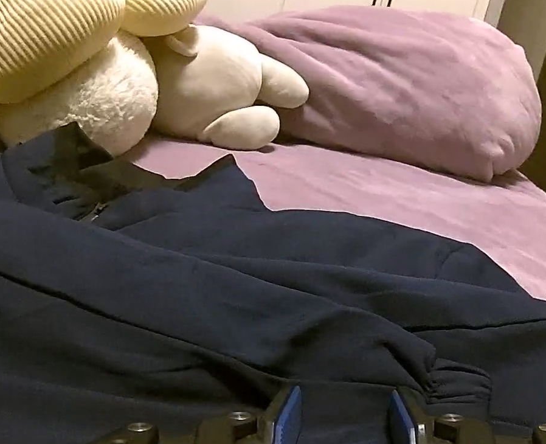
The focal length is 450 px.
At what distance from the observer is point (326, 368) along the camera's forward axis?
13.4 cm

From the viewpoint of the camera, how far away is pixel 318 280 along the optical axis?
166mm

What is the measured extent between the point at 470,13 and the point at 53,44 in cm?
185.5

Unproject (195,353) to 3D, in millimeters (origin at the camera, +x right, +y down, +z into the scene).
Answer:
(-24, 39, 133)

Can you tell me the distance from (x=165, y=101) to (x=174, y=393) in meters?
0.415

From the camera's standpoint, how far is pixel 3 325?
129mm

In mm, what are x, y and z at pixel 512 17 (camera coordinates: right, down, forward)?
(1775, -1686, 2957)

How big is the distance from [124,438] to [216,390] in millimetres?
50

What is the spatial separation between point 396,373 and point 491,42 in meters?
0.619

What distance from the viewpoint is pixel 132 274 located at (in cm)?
14.8

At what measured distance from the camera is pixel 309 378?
133 millimetres

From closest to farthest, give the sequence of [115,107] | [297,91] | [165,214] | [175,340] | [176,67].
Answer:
1. [175,340]
2. [165,214]
3. [115,107]
4. [176,67]
5. [297,91]

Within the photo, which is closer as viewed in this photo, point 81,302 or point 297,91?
point 81,302

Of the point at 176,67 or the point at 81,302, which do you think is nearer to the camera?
the point at 81,302

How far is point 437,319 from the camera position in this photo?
0.153 m

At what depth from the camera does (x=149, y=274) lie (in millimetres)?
150

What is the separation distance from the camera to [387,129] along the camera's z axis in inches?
22.08

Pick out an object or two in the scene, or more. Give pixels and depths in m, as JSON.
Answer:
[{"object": "gathered cuff", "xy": [455, 385], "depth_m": 0.133}]
